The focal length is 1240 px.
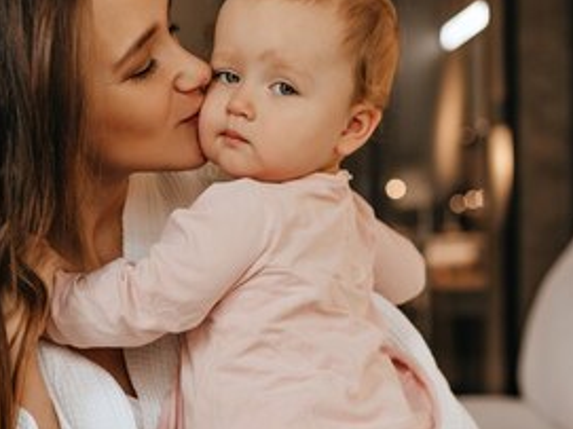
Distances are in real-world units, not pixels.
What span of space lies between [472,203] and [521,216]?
19 centimetres

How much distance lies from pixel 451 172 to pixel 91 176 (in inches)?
119

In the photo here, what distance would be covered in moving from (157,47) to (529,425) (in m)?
1.56

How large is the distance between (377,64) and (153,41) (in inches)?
8.5

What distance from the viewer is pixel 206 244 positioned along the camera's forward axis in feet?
3.50

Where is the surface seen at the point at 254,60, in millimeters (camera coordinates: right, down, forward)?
(-30, -143, 1165)

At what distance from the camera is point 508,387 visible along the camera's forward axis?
391 cm

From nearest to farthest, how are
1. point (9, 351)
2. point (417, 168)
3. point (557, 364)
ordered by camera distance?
1. point (9, 351)
2. point (557, 364)
3. point (417, 168)

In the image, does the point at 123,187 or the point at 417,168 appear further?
the point at 417,168

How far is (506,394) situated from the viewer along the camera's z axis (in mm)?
3932

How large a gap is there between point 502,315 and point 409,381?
293cm

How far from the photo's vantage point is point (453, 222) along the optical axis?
4122 mm

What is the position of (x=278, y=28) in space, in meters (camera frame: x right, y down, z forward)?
(-0.01, -0.17, 1.15)

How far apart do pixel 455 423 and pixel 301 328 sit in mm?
206

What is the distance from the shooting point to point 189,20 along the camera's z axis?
4.18m

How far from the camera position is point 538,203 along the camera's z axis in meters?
4.03

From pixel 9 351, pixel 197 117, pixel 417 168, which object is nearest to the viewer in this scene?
pixel 9 351

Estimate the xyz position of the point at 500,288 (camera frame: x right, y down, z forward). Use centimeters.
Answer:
(70, 24, 408)

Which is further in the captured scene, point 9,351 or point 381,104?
point 381,104

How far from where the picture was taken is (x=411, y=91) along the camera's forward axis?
4.15 metres

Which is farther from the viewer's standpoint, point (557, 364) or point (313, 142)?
point (557, 364)

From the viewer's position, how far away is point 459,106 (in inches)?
161

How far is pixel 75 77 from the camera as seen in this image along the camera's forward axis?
1113 millimetres
